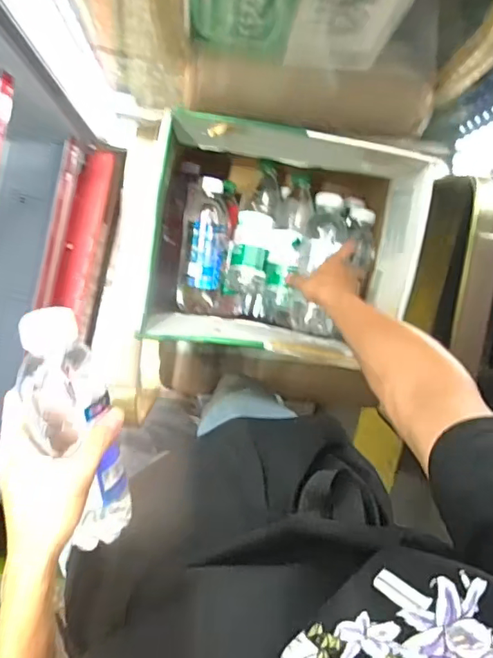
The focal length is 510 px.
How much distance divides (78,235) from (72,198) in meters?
0.093

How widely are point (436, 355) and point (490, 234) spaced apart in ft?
1.615

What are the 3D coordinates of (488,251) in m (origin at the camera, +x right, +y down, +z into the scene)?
(0.393, -0.126, 0.829)

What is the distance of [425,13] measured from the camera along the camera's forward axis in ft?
3.365

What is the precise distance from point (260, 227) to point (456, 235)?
33.0cm

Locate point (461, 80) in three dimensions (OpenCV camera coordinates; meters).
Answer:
(0.416, -0.480, 0.985)

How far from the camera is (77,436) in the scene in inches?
16.15

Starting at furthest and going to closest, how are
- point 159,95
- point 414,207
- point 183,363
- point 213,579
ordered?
point 159,95 > point 183,363 > point 414,207 > point 213,579

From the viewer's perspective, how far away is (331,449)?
516 mm

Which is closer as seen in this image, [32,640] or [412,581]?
[412,581]

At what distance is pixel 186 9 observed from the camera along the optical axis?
31.01 inches

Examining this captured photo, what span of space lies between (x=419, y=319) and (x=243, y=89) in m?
0.536

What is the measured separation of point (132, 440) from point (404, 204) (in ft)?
1.811

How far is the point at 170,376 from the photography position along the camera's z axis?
1.033 meters

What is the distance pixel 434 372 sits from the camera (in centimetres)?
42.3

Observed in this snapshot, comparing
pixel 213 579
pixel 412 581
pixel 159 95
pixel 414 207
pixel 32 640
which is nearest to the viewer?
pixel 412 581

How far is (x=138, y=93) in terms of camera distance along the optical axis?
148.4 centimetres

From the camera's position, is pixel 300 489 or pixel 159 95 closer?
pixel 300 489

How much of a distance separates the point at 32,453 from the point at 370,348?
0.325 meters

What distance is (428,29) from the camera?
1.034 metres

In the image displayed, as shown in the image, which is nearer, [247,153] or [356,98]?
[247,153]

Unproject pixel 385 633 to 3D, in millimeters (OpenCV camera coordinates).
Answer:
(64, 139, 232)

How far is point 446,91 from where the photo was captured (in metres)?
1.015
